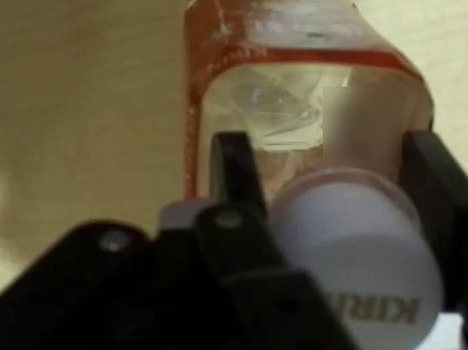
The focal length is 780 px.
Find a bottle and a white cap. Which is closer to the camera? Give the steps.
Bottle: at (301, 81), depth ≈ 17.6 cm
White cap: at (344, 217), depth ≈ 14.4 cm
Depths: 14.4 < 17.6
Closer: white cap
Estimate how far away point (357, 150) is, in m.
0.177
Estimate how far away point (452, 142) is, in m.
0.511
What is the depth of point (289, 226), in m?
0.147
